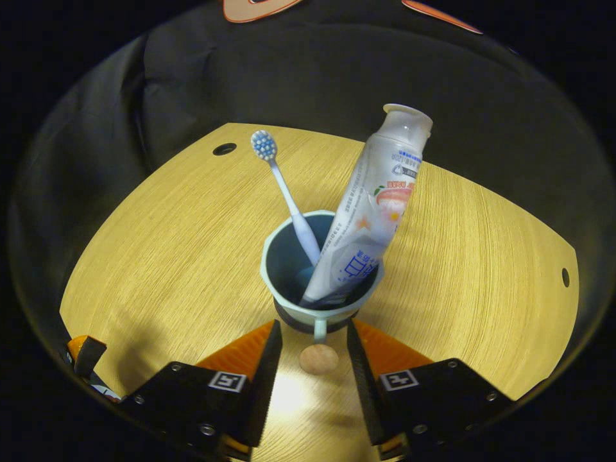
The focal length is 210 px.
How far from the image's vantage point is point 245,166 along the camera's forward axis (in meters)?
0.356

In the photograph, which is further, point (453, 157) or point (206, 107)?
point (206, 107)

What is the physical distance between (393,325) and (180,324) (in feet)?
0.817

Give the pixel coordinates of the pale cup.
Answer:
(319, 308)

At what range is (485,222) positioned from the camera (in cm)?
25.8

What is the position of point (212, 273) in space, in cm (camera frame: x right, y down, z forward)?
(-11.9, 5.8, 23.0)

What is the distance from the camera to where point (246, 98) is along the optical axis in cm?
40.4

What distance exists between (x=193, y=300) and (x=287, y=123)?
0.464 metres

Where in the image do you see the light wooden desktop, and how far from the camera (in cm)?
[155, 256], 24.5 cm

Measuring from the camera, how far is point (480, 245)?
0.234 m

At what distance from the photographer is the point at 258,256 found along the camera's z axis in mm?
244

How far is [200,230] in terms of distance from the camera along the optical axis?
0.269 meters

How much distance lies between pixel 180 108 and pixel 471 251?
2.725 ft

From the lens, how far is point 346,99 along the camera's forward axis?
314mm

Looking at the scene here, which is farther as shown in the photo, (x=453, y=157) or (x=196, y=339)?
(x=453, y=157)

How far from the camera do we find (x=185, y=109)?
0.446 m

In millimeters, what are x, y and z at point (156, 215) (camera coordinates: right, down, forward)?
(-273, -34, 295)

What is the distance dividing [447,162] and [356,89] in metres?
0.239

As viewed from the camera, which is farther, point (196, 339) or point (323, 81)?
point (323, 81)
